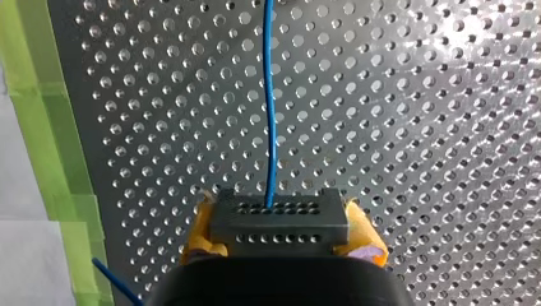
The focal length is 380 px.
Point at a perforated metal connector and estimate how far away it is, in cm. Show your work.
Location: (295, 228)
Edge pixels: (211, 222), (346, 222)
Span in pixels = 346 - 211 = 135 px
Real span ≈ 4.0 cm
Distance = focal length · real span / span in pixels = 380 · 4.0 / 135 = 11.3 cm
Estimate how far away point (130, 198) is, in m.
0.349
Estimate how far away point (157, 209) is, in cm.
35.4
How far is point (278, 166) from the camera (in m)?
0.332
